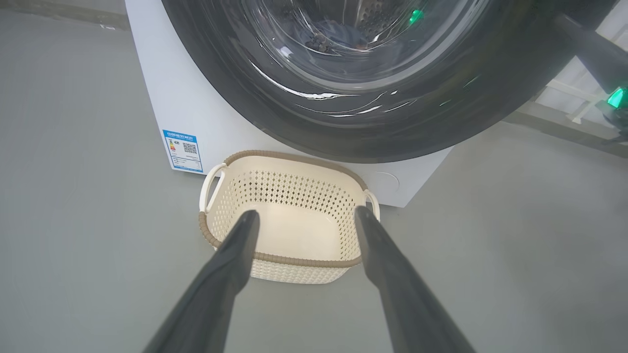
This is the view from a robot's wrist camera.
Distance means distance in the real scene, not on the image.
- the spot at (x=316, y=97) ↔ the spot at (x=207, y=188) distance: 0.221 metres.
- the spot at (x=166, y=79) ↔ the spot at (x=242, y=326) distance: 0.413 metres.
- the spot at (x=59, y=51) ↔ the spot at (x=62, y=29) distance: 0.168 metres.
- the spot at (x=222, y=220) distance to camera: 0.438 metres.
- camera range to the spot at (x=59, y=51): 0.720 metres.
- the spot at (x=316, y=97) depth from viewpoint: 0.370 metres.
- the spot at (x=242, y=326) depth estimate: 0.372 metres.
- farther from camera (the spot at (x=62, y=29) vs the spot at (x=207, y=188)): The spot at (x=62, y=29).
